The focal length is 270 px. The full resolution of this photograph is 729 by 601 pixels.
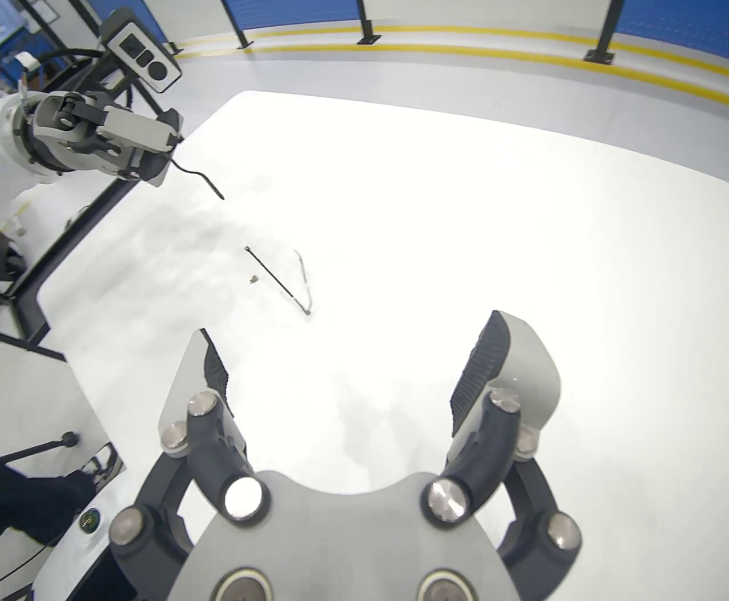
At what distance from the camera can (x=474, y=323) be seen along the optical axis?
0.828 feet

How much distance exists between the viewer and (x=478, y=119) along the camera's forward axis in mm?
382

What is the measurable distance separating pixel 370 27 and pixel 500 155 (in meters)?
2.202

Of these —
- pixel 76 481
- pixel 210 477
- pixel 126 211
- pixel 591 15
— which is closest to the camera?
pixel 210 477

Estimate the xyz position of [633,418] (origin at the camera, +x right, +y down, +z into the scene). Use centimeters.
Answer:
(20.1, 8.8, 19.0)

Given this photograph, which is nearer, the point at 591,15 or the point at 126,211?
the point at 126,211

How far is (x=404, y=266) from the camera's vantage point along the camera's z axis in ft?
0.985

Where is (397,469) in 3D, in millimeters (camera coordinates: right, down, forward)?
(31, 132, 212)

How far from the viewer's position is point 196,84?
6.641ft

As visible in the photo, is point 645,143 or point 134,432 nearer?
point 134,432

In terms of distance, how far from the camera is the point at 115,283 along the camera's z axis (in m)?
0.384

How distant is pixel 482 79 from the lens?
1.395 m

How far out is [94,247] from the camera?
43.2 cm

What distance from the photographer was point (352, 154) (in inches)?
16.30

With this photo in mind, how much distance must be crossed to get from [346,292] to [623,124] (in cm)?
157.7

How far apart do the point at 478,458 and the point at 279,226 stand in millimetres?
362

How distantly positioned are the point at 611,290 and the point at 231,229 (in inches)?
17.27

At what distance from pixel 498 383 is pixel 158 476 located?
9.5 cm

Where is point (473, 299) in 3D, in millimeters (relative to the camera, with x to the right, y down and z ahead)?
(111, 4, 263)

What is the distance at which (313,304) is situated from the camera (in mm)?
304

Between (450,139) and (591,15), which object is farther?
(591,15)

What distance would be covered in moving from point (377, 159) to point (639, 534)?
447mm

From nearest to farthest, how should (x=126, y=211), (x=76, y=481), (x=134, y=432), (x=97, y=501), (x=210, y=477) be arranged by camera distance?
(x=210, y=477) → (x=134, y=432) → (x=126, y=211) → (x=97, y=501) → (x=76, y=481)
